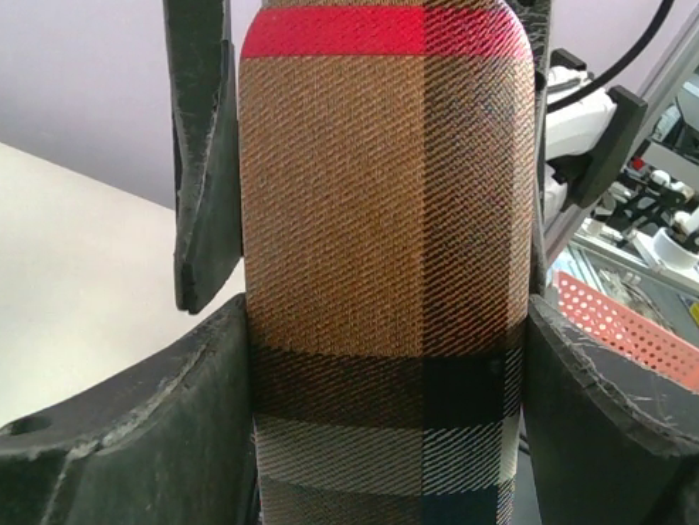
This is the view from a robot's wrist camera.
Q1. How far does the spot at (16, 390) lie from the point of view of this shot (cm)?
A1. ~49.0cm

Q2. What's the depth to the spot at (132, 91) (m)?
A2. ~0.738m

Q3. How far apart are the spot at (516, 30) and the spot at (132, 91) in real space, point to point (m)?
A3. ~0.702m

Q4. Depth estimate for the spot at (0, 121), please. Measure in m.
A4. ~0.762m

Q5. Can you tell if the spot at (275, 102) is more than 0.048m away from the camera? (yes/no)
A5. Yes

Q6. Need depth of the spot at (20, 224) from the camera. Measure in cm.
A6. ~63.5cm

